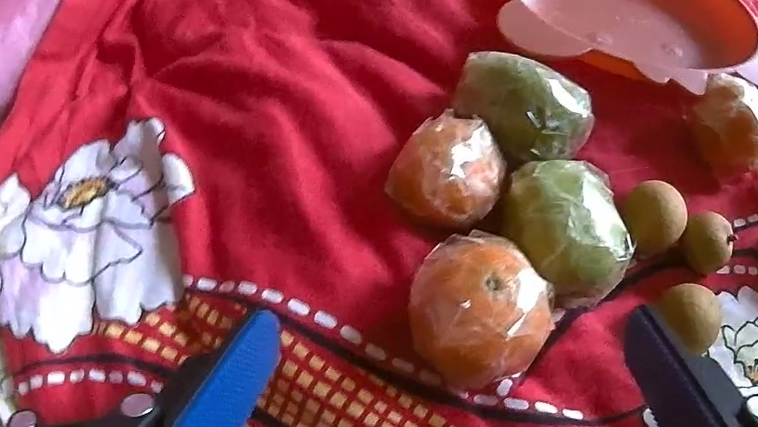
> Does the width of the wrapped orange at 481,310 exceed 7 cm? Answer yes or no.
no
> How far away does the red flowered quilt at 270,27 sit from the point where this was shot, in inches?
8.9 in
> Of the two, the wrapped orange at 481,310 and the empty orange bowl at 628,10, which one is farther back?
the empty orange bowl
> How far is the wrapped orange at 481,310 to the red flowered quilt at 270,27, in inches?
7.7 in
